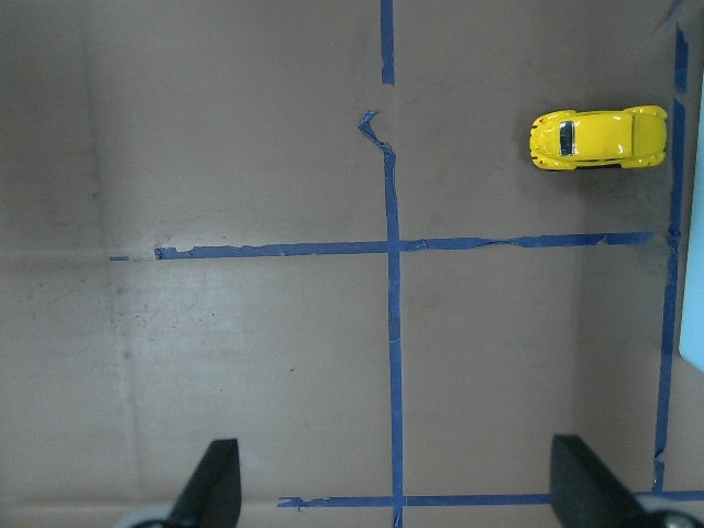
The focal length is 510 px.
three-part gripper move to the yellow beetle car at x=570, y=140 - 15.4 cm right, 13.2 cm up and 24.5 cm forward
